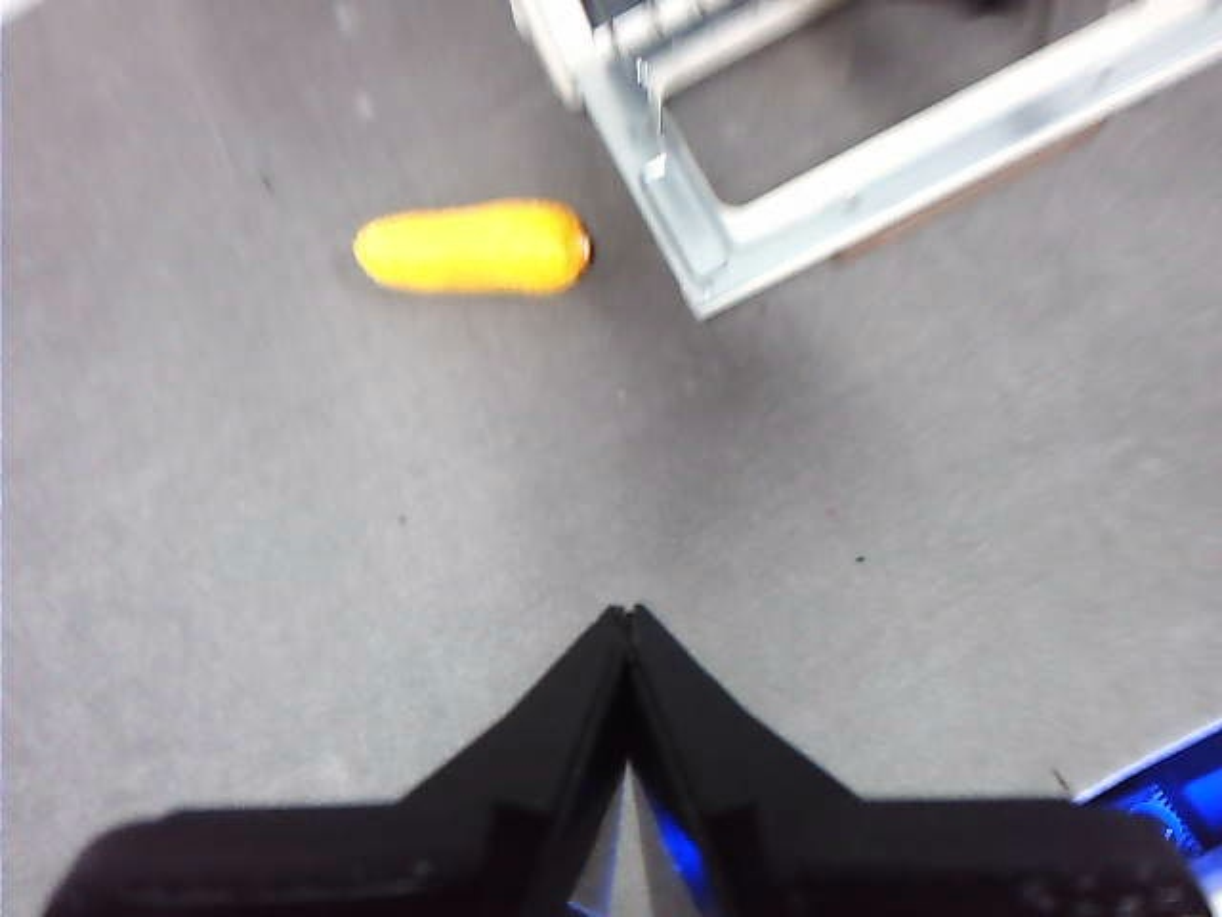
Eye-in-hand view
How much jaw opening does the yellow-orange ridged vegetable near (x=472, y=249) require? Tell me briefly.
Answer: That'd be about 1.8 inches.
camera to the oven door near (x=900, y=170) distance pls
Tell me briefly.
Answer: I'd say 15.6 inches.
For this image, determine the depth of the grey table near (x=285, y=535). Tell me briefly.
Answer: It's roughly 18.8 inches from the lens.
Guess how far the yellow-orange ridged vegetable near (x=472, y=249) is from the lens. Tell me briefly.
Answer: 17.9 inches from the camera.
